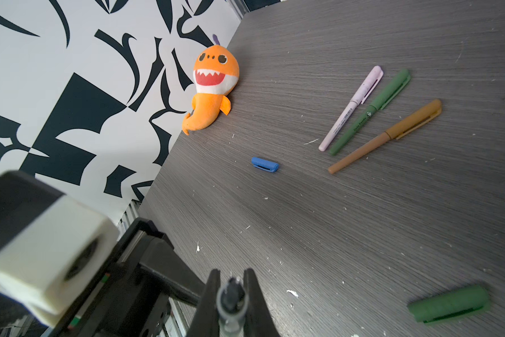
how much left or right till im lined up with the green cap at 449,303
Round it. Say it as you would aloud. right: nineteen centimetres
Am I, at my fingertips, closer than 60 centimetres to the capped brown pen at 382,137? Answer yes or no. yes
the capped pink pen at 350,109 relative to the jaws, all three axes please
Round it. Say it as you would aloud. right: eighteen centimetres, up: four centimetres, forward: twenty-three centimetres
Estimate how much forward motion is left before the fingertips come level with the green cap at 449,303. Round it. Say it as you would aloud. four centimetres
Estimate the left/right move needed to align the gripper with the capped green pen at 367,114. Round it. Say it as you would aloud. right: nineteen centimetres
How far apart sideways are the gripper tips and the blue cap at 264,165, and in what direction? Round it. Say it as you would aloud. right: six centimetres
